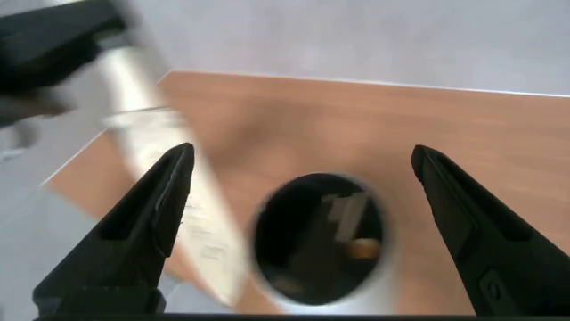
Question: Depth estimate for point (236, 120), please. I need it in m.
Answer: 0.763

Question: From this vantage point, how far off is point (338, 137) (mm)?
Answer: 606

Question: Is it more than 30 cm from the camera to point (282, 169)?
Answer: Yes

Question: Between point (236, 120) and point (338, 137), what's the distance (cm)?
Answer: 29.2

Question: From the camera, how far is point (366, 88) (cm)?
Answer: 67.9

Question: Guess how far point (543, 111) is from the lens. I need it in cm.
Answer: 48.6

